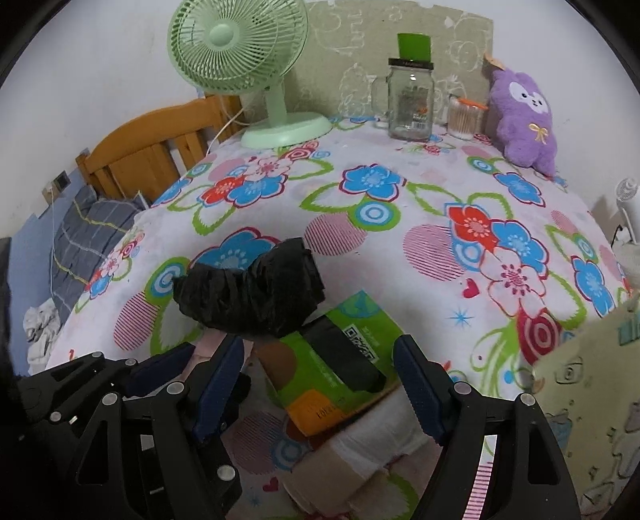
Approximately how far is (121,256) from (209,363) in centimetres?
25.9

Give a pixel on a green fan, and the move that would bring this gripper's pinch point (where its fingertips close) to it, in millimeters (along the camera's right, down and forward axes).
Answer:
(240, 72), offset (-108, -314, 112)

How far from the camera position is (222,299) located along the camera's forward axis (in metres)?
0.146

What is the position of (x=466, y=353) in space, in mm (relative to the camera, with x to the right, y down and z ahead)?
(93, 50, 129)

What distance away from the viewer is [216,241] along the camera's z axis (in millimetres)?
226

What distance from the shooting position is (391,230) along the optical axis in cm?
20.5

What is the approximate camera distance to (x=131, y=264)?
0.224 meters

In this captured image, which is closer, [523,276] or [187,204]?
[523,276]

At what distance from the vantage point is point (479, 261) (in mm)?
172

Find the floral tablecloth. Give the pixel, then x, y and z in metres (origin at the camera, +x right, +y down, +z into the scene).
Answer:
(400, 224), at (0.074, -0.044, 0.209)

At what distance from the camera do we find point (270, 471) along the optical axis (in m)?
0.101

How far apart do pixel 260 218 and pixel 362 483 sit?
0.233 m

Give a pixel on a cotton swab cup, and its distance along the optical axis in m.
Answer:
[464, 118], 0.319 m

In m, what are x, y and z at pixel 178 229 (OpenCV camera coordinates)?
(-0.163, -0.053, 0.251)

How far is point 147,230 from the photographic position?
26.3 centimetres

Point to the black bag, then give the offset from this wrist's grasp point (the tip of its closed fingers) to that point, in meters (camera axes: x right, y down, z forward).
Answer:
(248, 292), offset (-0.042, -0.026, 0.012)

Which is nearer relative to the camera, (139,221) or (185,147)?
(139,221)

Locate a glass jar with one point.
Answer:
[410,104]

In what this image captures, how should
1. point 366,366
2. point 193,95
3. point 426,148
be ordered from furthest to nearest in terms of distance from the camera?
1. point 193,95
2. point 426,148
3. point 366,366

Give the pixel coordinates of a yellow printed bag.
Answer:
[592, 400]

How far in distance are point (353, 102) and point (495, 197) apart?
36.4 cm

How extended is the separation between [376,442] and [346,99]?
55.9cm

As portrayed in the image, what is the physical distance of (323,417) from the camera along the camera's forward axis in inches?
3.93
